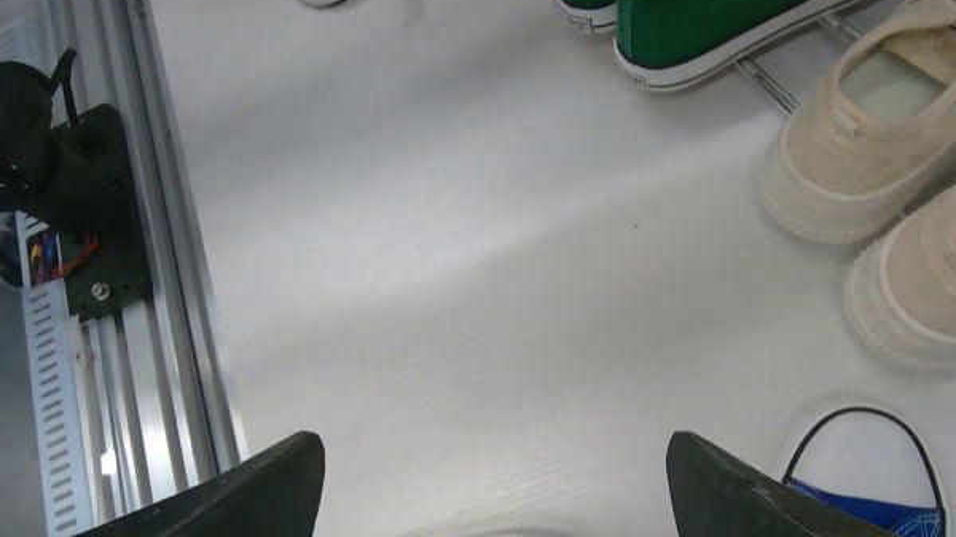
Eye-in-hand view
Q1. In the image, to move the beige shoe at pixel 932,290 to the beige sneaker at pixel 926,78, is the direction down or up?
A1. up

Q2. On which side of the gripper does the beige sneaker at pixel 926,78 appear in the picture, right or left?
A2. right

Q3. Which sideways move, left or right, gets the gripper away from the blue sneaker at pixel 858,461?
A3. left

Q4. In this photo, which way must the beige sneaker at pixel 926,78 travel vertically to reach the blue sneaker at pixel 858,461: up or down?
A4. down

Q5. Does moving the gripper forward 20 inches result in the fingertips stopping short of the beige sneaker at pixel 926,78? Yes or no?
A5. no

